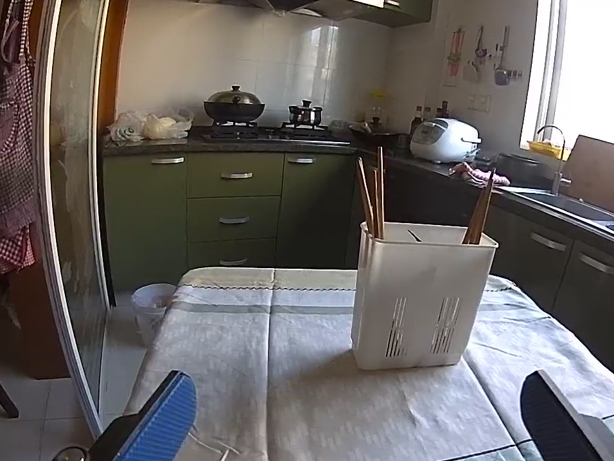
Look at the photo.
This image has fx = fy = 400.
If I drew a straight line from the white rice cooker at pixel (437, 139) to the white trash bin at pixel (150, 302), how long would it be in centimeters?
147.0 centimetres
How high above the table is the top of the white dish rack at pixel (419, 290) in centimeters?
15.5 centimetres
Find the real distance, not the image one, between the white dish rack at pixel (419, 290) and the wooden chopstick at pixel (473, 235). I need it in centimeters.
10.0 centimetres
